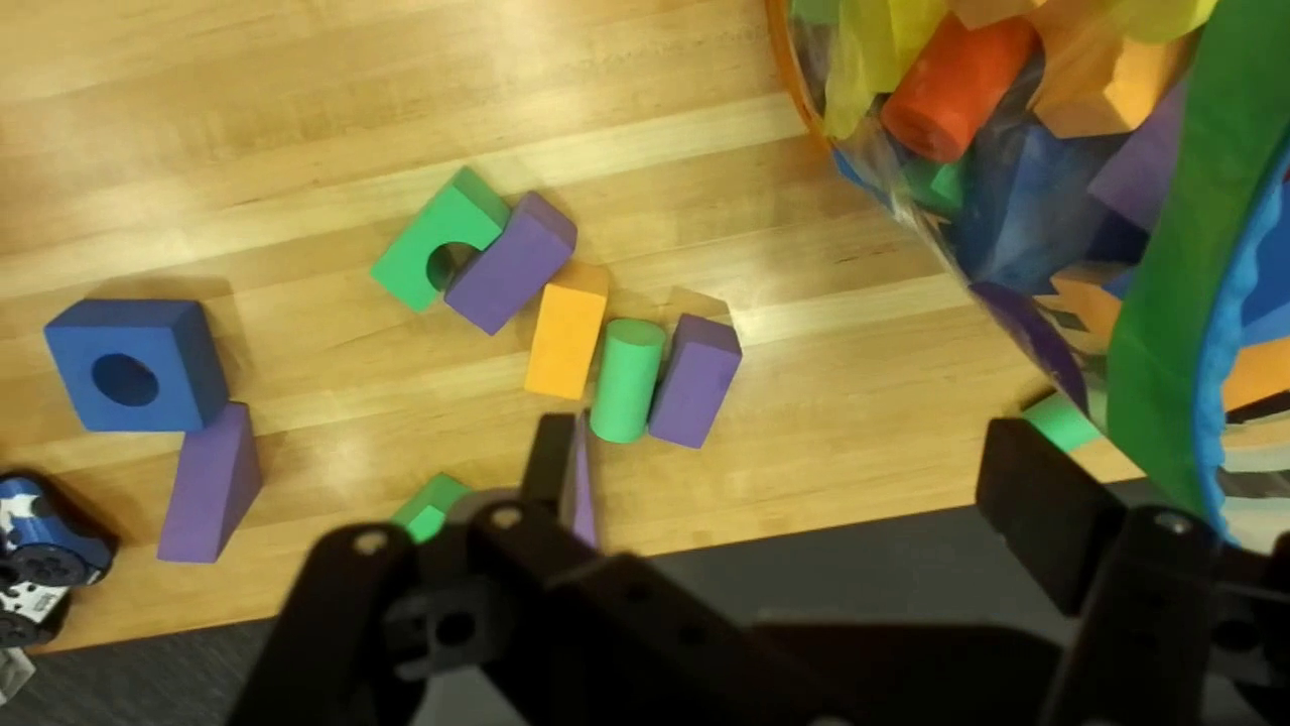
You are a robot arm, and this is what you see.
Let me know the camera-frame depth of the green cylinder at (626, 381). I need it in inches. 17.9in
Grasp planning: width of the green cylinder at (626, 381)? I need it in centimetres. 3.6cm
